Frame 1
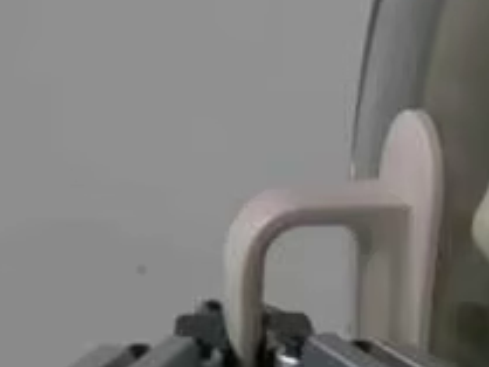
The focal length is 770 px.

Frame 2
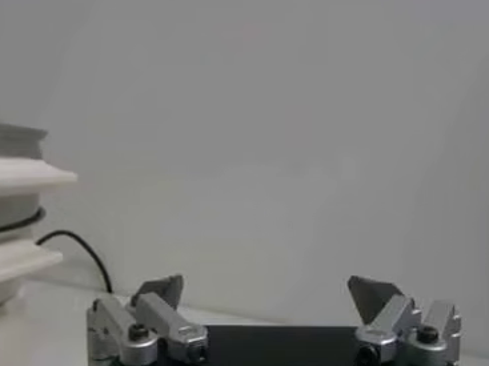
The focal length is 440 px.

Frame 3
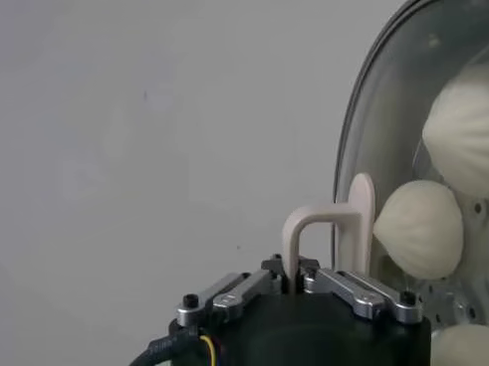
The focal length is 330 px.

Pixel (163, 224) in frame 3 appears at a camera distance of 19.6 inches.
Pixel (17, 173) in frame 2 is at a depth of 10.5 inches.
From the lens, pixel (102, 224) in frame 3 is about 19.8 inches away.
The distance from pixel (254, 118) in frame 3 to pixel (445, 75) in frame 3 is 11.5 inches.
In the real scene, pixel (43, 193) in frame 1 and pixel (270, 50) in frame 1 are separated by 6.7 inches, point to point.
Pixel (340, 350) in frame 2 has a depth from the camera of 6.0 inches.
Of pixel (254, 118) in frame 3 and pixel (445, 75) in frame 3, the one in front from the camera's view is pixel (445, 75) in frame 3.
